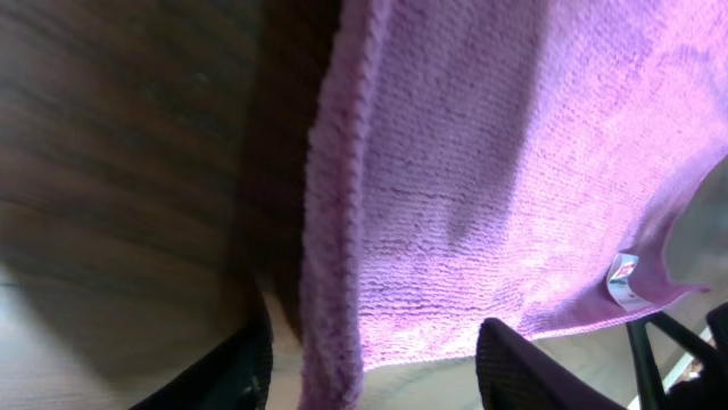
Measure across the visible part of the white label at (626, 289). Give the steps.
Actual span ≈ 3.3 cm
Endpoints: (618, 254), (632, 310)
Span in the image = √((632 − 618)² + (310 − 254)²) = 58 px
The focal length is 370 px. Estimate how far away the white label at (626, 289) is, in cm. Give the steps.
Depth = focal length × actual span / span in the image = 370 × 3.3 / 58 = 21.1 cm
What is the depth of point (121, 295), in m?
0.072
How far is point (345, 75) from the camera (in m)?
0.069
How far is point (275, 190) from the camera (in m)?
0.079
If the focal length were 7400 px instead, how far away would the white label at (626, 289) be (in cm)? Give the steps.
Depth = focal length × actual span / span in the image = 7400 × 3.3 / 58 = 421.0 cm
